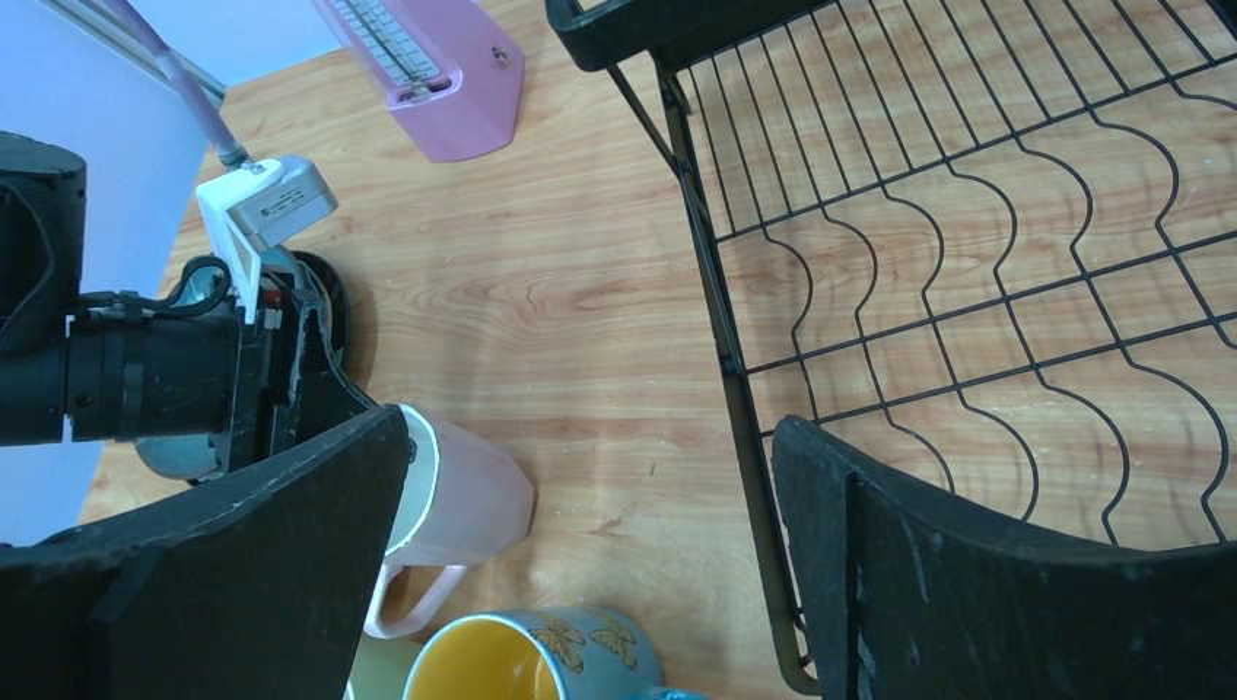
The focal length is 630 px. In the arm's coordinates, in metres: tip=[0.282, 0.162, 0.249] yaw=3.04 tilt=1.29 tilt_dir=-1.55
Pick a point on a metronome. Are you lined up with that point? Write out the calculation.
Metronome: pixel (438, 66)
Going straight down, the gripper lands at: (758, 511)
Error right in the image ≈ -0.209 m
Error up in the image ≈ 0.348 m
Image right, in the arm's axes = (cos(yaw), sin(yaw)) = (cos(3.04), sin(3.04)) = (-0.995, 0.101)
Image up, in the arm's axes = (-sin(yaw), cos(yaw)) = (-0.101, -0.995)
Move = error right · image right + error up · image up = -0.209 · (-0.995, 0.101) + 0.348 · (-0.101, -0.995) = (0.173, -0.367) m
Target = tip + move = (0.282, 0.162) + (0.173, -0.367) = (0.455, -0.205) m
Length of the move = √(0.173² + (-0.367)²) = 0.406 m
Lined up (within 0.02 m)? 0.406 ≥ 0.02, so no
